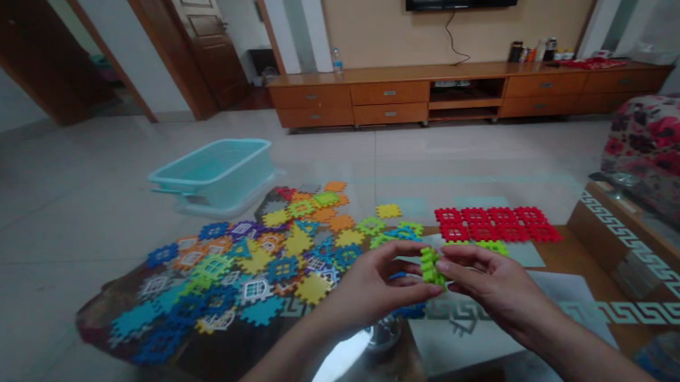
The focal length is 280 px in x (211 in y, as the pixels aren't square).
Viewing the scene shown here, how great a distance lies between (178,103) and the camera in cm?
261.5

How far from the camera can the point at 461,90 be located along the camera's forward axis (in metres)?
1.986

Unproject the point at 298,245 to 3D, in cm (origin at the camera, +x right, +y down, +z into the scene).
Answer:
(-7.6, 13.3, 59.8)

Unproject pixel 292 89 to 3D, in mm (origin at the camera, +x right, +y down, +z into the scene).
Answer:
(-315, -882, 1791)

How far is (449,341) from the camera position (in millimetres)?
593

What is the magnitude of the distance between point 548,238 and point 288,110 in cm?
180.5

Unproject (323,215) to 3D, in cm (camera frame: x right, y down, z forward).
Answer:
(-3.2, 6.7, 66.4)

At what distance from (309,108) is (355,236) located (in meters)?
1.536

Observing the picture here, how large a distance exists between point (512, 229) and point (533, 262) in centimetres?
7.9

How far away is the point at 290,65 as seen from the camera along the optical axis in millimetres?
1970

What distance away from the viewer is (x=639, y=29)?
1.322 meters

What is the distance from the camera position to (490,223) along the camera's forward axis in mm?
560

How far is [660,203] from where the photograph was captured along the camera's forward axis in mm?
878

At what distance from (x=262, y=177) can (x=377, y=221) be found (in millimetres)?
355

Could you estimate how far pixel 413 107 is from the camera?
176.5 centimetres

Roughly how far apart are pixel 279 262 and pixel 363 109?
157.5 cm

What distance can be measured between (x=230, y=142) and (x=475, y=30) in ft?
6.292

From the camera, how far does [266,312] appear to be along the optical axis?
1.650 feet
